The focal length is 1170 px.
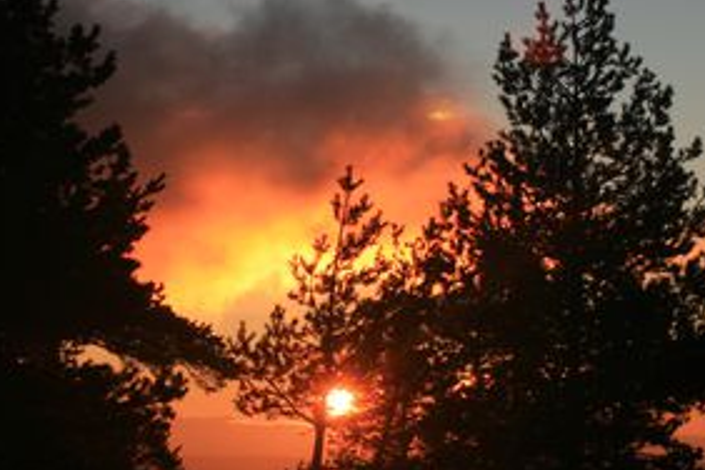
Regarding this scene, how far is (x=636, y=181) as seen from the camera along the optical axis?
87.4 ft

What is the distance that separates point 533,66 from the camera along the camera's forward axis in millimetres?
27721

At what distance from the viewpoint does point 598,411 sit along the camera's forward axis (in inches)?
991

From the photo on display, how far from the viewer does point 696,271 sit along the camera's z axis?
2623 cm

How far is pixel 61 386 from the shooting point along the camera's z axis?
21.5 meters

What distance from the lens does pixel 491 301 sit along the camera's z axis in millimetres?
26361

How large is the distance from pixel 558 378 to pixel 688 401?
10.9ft

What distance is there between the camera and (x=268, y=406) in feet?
100.0

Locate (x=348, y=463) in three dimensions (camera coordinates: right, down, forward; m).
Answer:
(-0.07, 5.24, 26.87)

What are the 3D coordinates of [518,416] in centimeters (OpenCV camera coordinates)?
(357, 389, 2485)

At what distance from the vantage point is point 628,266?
26.5 meters

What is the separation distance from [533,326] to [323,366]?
6.69 metres

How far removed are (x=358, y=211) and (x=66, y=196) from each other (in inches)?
389

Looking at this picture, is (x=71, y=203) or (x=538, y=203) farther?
(x=538, y=203)

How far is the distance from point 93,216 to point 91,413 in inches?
148

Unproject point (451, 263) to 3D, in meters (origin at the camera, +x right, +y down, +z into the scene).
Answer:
(2.36, 0.69, 27.63)

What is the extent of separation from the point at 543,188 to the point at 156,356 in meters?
9.62

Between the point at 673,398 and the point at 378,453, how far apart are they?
6.79 metres

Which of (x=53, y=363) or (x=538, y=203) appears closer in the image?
(x=53, y=363)

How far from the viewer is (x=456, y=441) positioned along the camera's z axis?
2547 cm

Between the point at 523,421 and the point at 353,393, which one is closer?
the point at 523,421
